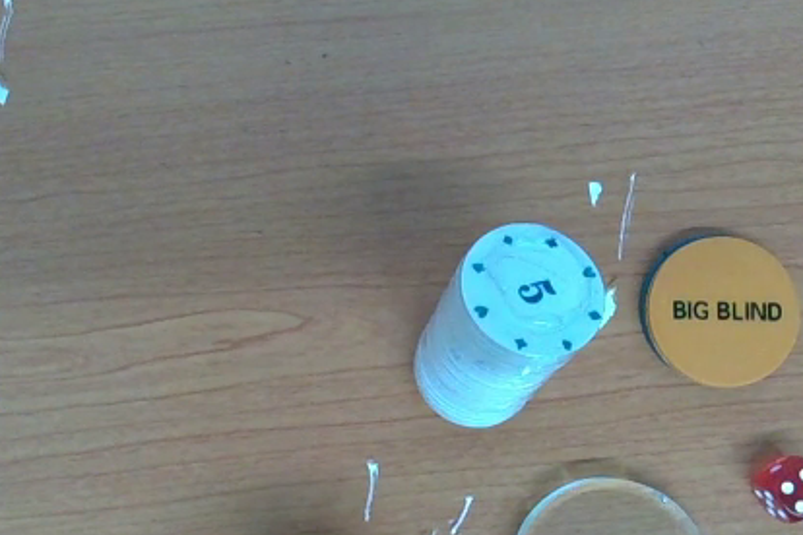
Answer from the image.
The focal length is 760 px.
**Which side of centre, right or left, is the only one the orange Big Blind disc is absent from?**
left

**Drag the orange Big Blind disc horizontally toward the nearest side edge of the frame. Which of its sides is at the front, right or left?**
right

